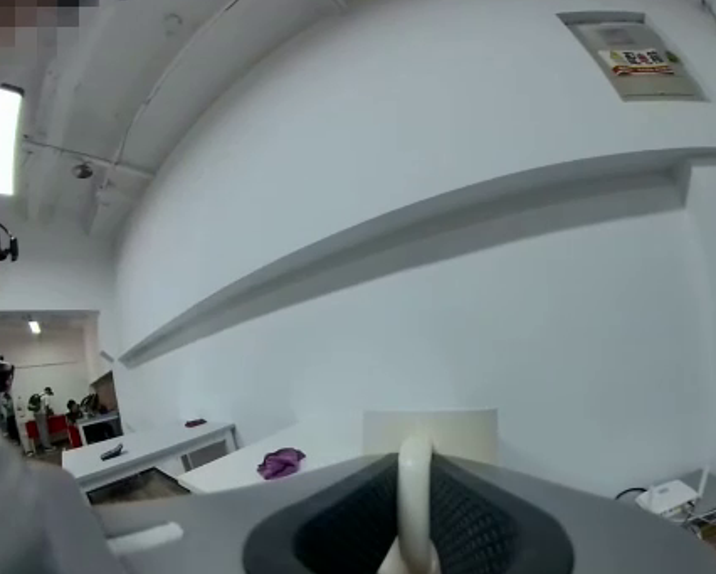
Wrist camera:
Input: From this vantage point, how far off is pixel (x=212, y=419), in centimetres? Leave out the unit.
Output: 151.6
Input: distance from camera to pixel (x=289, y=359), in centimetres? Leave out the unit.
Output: 114.6
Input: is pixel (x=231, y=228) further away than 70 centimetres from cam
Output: Yes.
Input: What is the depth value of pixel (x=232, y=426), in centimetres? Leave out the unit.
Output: 137.7
